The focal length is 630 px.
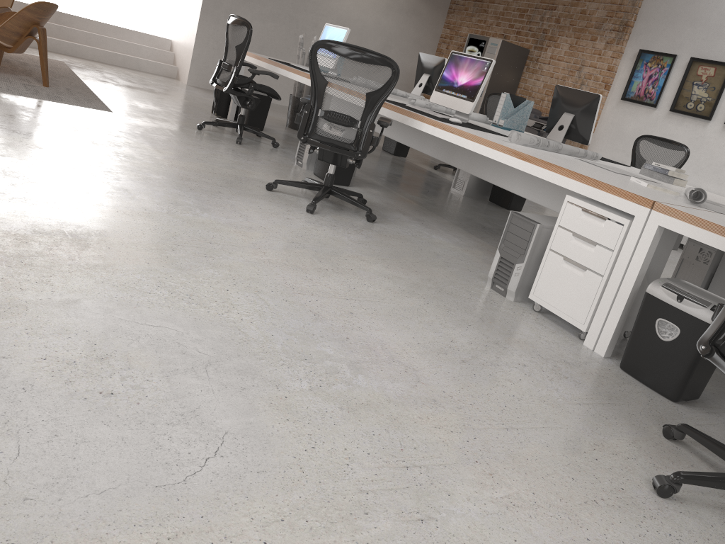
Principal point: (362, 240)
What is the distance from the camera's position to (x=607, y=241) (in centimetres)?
301

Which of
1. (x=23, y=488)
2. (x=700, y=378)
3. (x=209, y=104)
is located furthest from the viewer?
(x=209, y=104)

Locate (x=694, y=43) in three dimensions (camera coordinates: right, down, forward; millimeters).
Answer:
(3936, -2327, 7424)

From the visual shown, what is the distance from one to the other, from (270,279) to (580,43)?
740 cm

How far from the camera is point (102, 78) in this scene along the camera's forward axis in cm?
740

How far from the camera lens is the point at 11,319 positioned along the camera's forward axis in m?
1.91

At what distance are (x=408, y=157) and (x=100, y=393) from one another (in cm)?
669

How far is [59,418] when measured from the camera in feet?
5.05

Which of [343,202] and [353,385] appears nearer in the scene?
[353,385]

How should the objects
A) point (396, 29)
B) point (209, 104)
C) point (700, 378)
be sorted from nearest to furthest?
1. point (700, 378)
2. point (209, 104)
3. point (396, 29)

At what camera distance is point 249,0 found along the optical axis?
9147 millimetres

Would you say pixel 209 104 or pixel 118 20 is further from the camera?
pixel 118 20

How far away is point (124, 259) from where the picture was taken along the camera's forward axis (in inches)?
101

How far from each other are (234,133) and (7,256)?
4.07 m

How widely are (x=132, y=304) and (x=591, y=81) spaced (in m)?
7.77

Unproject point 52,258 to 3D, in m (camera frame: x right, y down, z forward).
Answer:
(-1.18, 0.07, 2.38)

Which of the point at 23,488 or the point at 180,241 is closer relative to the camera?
the point at 23,488

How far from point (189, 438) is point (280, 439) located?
242 millimetres

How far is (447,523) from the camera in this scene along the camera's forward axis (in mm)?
1562

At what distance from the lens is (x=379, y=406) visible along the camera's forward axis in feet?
6.58

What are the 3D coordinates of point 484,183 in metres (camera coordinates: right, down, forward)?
(1.26, -0.59, 6.46)

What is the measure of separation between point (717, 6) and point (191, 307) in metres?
7.44

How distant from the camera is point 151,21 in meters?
10.9
